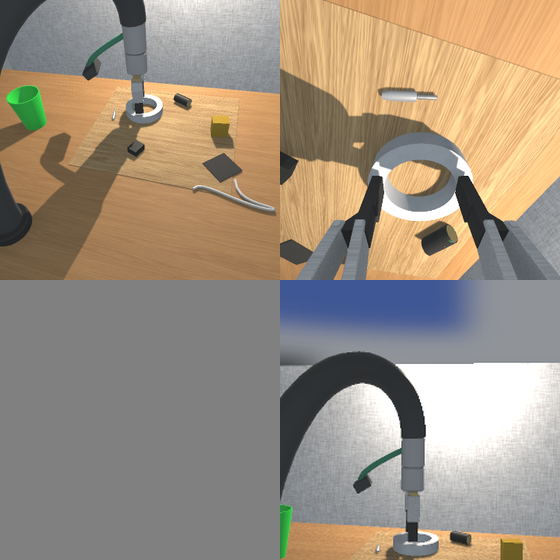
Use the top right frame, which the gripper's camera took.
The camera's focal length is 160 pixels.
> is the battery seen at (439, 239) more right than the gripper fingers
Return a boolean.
true
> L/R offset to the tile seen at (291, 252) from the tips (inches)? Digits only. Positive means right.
-8.9
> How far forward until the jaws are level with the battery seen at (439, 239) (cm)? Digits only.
0.7
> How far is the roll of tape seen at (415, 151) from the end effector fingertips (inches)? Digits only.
1.4
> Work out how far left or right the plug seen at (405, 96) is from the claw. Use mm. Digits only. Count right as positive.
-14
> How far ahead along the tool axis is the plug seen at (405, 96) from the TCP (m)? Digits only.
0.022
